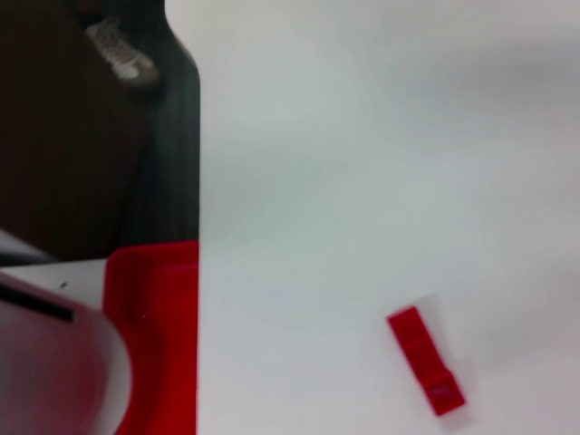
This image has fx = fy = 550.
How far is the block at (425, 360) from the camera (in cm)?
27.5
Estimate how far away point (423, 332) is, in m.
0.267
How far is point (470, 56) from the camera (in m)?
0.325
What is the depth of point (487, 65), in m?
0.321
